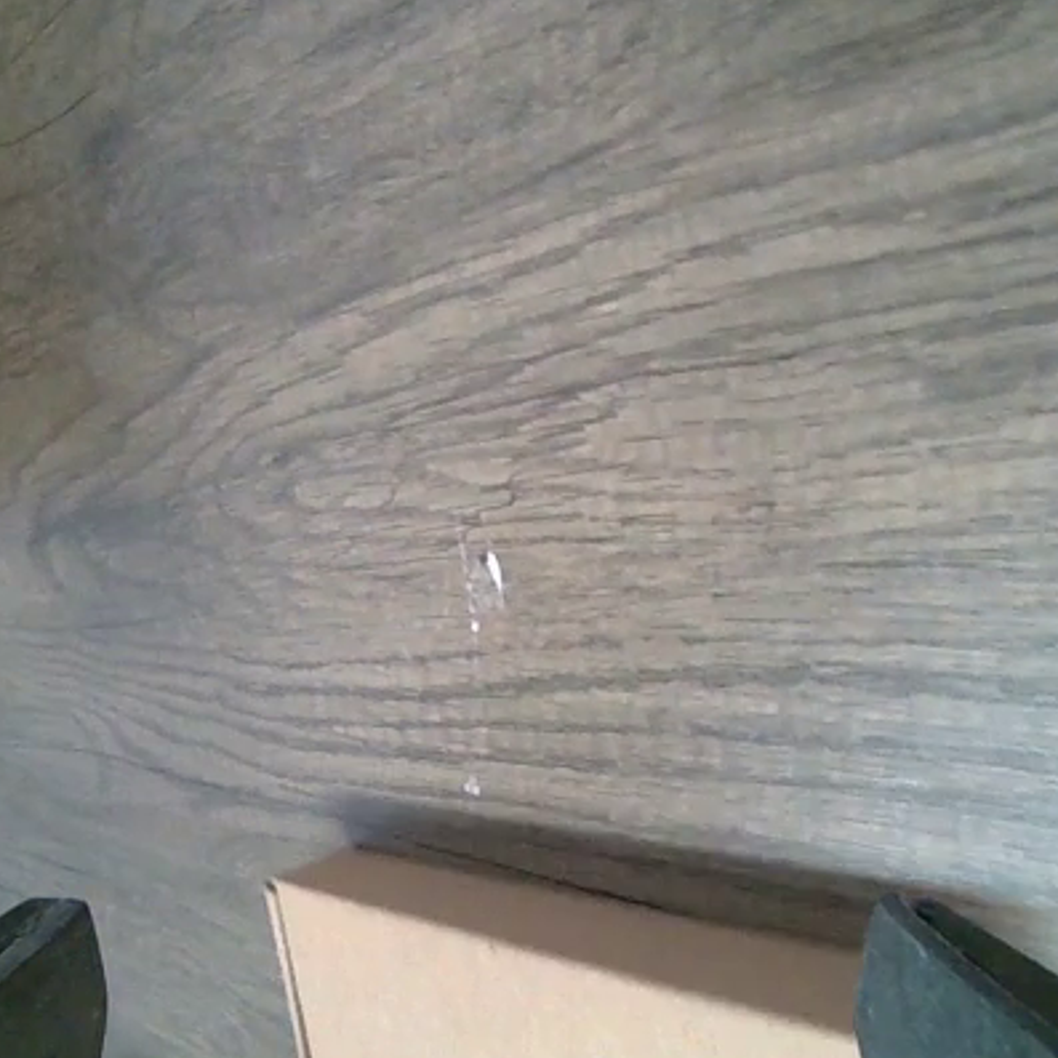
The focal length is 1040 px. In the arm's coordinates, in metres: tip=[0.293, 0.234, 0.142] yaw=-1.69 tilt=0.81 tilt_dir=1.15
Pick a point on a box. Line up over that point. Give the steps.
Box: at (526, 1051)
Going straight down, the gripper lands at: (1003, 668)
Gap right in the image ~ -0.088 m
Gap up in the image ~ -0.109 m
Image right, in the arm's axes = (cos(yaw), sin(yaw)) = (cos(-1.69), sin(-1.69)) = (-0.119, -0.993)
Image up, in the arm's axes = (-sin(yaw), cos(yaw)) = (0.993, -0.119)
Move = gap right * image right + gap up * image up = -0.088 * (-0.119, -0.993) + (-0.109) * (0.993, -0.119) = (-0.098, 0.100) m
Goal = tip + move = (0.293, 0.234) + (-0.098, 0.100) = (0.195, 0.334) m
Length of the move = sqrt((-0.098)**2 + 0.100**2) = 0.140 m
Lined up already (within 0.02 m)? 0.140 >= 0.02, so no
